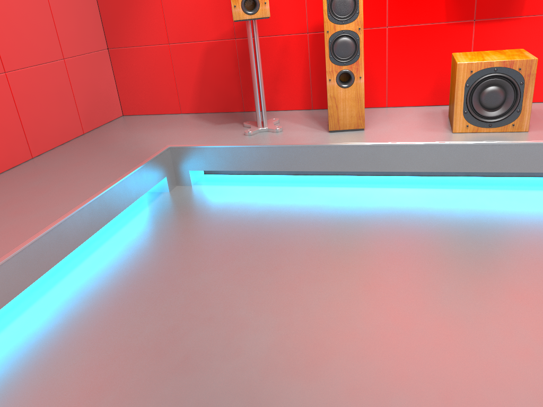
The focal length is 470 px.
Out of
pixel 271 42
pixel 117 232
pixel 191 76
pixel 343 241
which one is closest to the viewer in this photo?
pixel 343 241

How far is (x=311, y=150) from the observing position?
99.7 inches

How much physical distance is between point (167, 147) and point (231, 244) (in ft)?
2.98

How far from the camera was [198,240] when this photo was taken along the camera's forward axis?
2.18 m

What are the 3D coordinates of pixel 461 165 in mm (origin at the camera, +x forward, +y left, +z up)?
(2353, -951, 190)

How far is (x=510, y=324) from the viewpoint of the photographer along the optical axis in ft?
4.81

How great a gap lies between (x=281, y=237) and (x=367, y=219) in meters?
0.42

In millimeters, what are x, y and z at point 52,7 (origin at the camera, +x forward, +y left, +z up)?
(2920, 1362, 1220)

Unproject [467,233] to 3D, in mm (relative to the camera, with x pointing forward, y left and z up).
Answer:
(2001, -834, -130)

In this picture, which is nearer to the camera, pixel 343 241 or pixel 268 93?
pixel 343 241

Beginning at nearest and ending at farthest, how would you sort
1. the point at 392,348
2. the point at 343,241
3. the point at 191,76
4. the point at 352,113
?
the point at 392,348 → the point at 343,241 → the point at 352,113 → the point at 191,76

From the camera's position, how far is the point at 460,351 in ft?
4.54

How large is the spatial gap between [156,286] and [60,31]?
203cm

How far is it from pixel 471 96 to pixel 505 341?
1.40 metres

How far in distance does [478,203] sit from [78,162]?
2.12 m

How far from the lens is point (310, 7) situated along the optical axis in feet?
9.75

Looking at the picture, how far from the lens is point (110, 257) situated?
211 centimetres

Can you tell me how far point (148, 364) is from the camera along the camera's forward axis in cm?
146

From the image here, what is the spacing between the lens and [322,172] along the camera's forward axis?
2.78 m

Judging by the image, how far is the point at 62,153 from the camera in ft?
9.33

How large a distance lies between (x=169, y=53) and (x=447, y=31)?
186cm

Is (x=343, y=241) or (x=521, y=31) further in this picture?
(x=521, y=31)

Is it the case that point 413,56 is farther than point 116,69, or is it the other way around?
point 116,69
